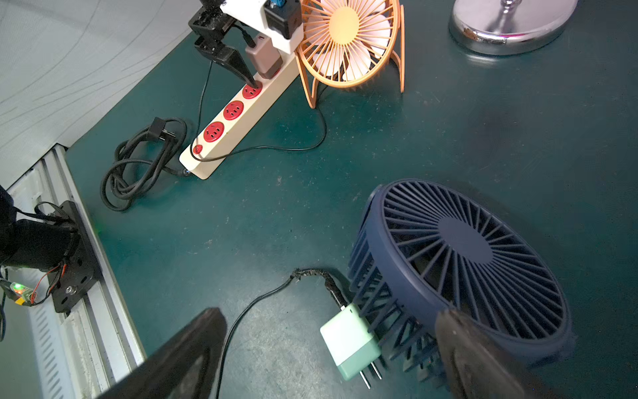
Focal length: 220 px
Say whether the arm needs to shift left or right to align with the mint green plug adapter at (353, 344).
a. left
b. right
b. right
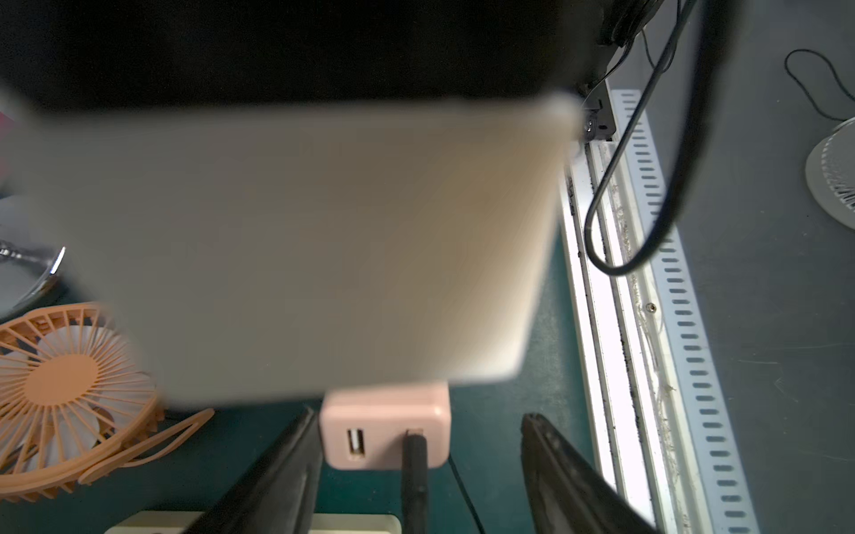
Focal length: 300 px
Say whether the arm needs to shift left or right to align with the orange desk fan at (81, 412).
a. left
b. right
a. left
